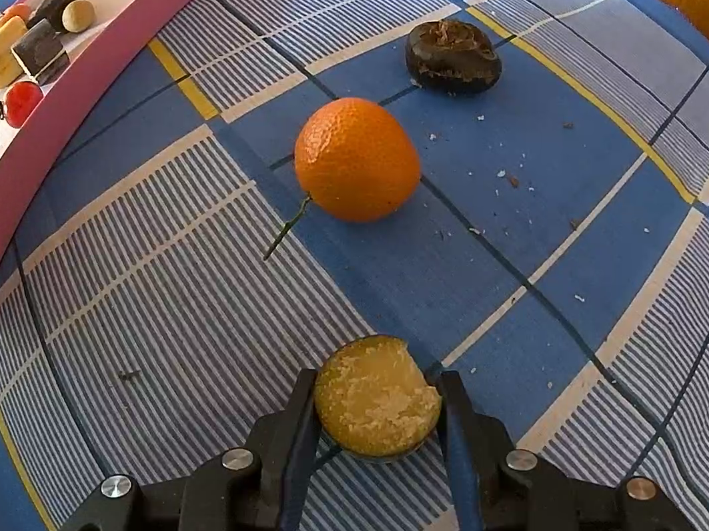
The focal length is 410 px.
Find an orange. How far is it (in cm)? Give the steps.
Pixel: (355, 157)
Edge pixels: (311, 116), (400, 206)
Apparent span = √((400 − 311)² + (206 − 116)²) = 127 px
Physical span ≈ 4.0 cm
Depth = focal length × physical span / apparent span = 410 × 4.0 / 127 = 12.9 cm
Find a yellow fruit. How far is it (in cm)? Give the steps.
Pixel: (377, 407)
Edge pixels: (326, 432), (419, 370)
Apparent span = √((419 − 326)² + (432 − 370)²) = 112 px
Physical span ≈ 2.9 cm
Depth = focal length × physical span / apparent span = 410 × 2.9 / 112 = 10.6 cm
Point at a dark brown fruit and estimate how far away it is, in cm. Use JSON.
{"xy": [451, 55], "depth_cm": 15.6}
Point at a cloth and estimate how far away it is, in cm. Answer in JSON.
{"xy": [670, 305], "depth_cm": 14.0}
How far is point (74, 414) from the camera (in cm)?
11.0
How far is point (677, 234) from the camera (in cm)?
15.3
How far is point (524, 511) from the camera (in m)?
0.065
